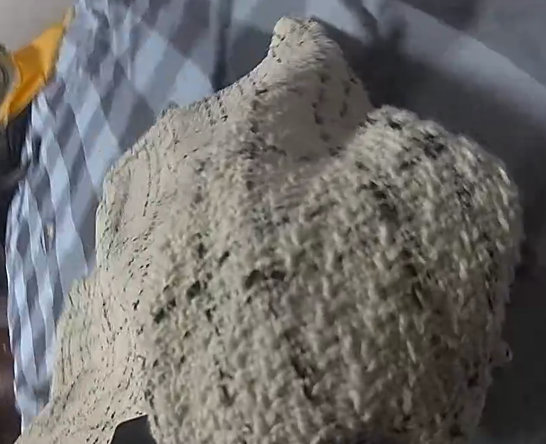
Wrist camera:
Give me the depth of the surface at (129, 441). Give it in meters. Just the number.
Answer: 0.081
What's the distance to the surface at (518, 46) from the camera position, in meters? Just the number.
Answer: 0.222
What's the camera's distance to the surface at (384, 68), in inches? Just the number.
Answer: 11.7
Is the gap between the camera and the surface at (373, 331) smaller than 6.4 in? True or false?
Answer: true
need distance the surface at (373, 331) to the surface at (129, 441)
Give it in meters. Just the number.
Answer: 0.060
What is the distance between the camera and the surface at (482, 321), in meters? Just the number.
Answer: 0.085
